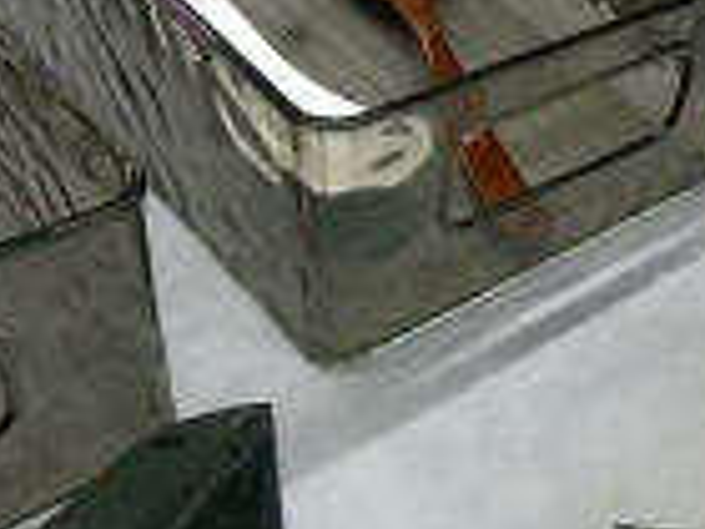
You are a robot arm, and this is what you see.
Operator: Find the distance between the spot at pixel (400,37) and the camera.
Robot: Roughly 39.1 cm
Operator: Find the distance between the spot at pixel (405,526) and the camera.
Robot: Roughly 25.1 cm
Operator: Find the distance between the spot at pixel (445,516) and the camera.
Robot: Roughly 25.2 cm
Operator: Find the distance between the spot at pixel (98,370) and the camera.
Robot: Roughly 23.6 cm
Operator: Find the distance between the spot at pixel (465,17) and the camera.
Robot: Roughly 40.0 cm
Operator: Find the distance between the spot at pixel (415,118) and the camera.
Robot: Roughly 24.2 cm
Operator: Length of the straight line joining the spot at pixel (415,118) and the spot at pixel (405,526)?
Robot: Roughly 9.2 cm
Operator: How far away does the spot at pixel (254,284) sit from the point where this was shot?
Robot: Roughly 29.5 cm
